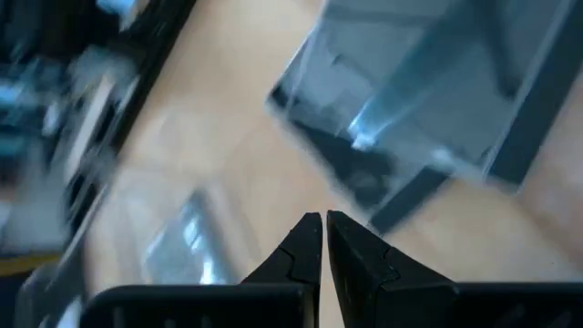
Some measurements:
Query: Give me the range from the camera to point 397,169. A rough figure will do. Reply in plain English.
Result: Point 397,169 sits about 16 centimeters away.
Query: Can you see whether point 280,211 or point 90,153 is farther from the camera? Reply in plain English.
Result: Point 90,153, it's more distant.
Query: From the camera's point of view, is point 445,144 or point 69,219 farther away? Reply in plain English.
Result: Point 69,219 is further.
